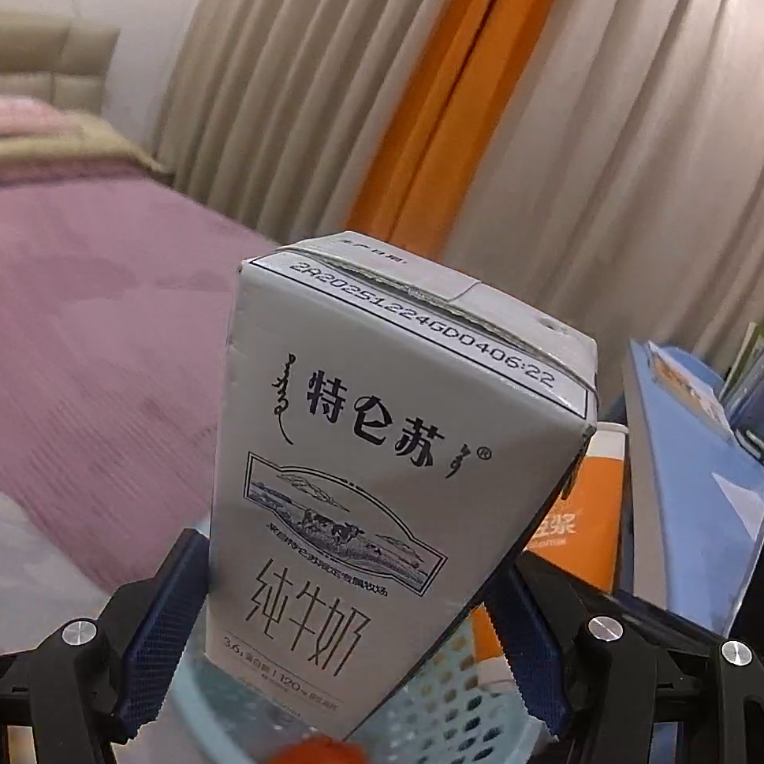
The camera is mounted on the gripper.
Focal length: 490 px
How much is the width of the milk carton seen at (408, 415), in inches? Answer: About 2 in.
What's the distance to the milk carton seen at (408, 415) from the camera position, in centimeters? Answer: About 7 cm.
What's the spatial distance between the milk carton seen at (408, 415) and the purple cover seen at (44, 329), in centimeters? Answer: About 77 cm.
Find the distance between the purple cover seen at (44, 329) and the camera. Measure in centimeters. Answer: About 66 cm.
